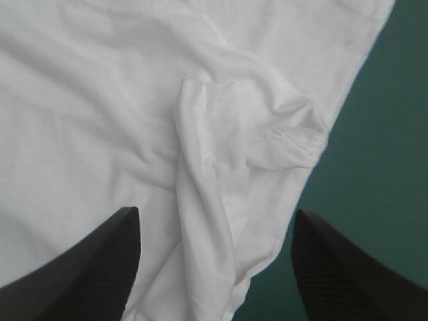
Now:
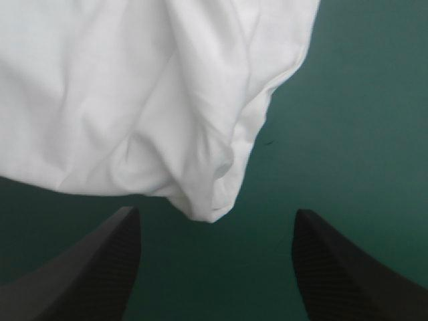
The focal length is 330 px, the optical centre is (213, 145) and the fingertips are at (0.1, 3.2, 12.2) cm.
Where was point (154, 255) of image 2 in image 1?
out of view
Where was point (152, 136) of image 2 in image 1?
[153, 317]
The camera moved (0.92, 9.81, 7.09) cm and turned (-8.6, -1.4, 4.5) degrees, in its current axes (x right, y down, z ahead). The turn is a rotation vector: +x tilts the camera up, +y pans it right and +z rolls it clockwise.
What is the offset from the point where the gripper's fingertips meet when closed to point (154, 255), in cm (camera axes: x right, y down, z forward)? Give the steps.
In image 1: out of view, so can't triangulate
Depth by eye ≈ 24.4 cm
Right of the camera = (x − centre x) × depth ÷ focal length = (154 − 213) × 24.4 ÷ 330 = -4.4 cm
Down from the camera = (y − centre y) × depth ÷ focal length = (255 − 145) × 24.4 ÷ 330 = 8.1 cm
From the fingertips = (right, down, depth) − fingertips = (-4.4, 8.1, 24.4) − (0.1, 3.2, 12.2) = (-4.5, 4.9, 12.2) cm
Would the fingertips close on that exact spot? no
